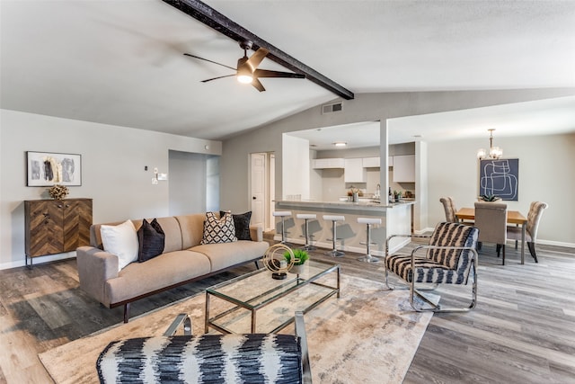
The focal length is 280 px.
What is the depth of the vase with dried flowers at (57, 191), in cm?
462.1
